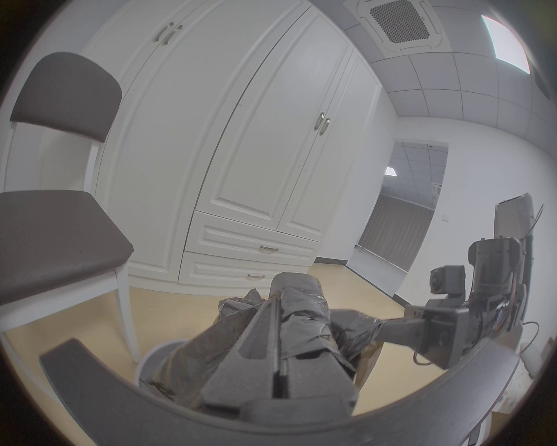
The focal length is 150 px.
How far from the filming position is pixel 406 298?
1.48 metres

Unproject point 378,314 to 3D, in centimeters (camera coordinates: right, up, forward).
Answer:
(97.1, -87.8, 115.6)

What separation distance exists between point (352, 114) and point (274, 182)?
2.228 ft

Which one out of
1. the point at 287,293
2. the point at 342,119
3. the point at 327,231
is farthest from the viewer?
the point at 327,231

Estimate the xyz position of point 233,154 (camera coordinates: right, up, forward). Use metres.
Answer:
(-0.171, 0.269, 0.536)

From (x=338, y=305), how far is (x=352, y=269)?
4.957ft

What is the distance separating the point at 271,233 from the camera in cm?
75.4

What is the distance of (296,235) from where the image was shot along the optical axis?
2.787ft

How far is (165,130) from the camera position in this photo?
0.39m

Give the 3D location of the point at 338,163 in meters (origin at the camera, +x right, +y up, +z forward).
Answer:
(0.357, 0.355, 0.818)

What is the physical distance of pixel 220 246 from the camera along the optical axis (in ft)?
2.11

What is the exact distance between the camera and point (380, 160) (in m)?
1.98

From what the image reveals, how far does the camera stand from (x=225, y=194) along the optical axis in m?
0.58

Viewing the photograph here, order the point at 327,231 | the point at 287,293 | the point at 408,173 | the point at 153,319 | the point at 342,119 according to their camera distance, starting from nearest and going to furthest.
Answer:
the point at 287,293 < the point at 153,319 < the point at 342,119 < the point at 327,231 < the point at 408,173

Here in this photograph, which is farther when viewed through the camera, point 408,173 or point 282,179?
point 408,173

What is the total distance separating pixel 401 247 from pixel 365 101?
6.55m

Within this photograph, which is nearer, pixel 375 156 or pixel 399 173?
pixel 375 156

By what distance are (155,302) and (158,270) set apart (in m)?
0.15

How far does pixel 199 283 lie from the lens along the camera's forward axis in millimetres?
653

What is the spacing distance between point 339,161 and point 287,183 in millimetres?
385

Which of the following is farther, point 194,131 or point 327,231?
point 327,231

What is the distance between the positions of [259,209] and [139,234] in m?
0.52

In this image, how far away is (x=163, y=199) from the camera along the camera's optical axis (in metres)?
0.47
